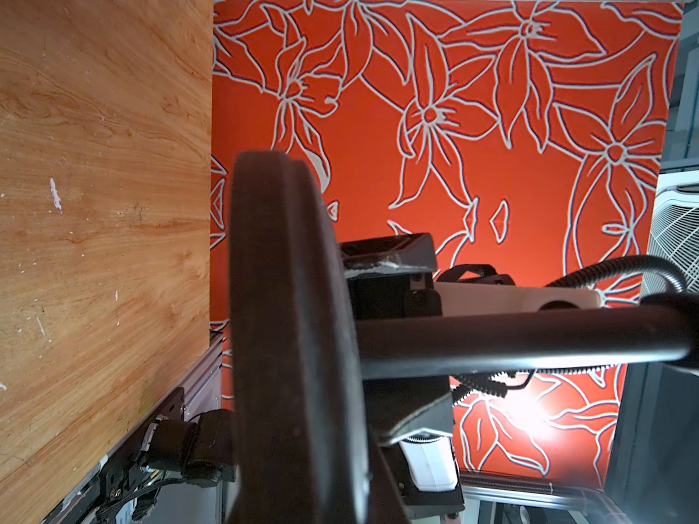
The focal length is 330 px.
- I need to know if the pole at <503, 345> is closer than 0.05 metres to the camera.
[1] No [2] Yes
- [1] No
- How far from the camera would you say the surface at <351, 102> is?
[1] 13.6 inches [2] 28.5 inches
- [2] 28.5 inches
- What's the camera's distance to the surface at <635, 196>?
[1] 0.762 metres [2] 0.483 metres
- [1] 0.762 metres
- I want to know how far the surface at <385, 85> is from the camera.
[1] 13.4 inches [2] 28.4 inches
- [2] 28.4 inches
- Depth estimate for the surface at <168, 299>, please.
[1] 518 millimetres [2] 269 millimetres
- [1] 518 millimetres
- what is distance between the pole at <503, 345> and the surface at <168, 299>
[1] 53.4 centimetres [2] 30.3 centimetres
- [1] 53.4 centimetres
